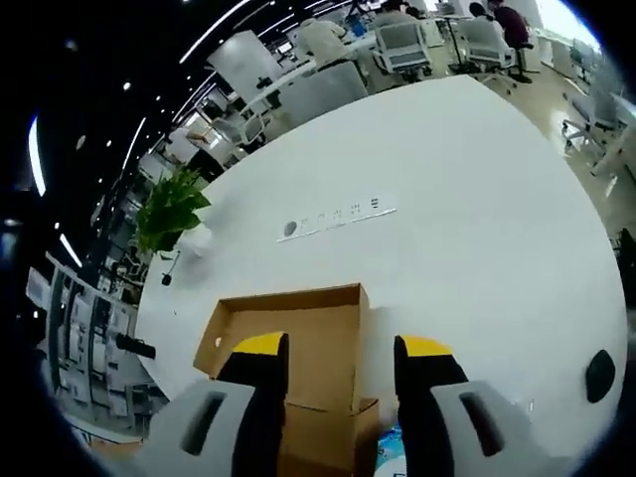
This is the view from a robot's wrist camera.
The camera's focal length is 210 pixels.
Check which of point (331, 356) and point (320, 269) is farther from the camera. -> Point (320, 269).
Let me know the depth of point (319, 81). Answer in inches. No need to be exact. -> 77 inches.
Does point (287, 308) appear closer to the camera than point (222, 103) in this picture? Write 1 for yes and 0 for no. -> 1
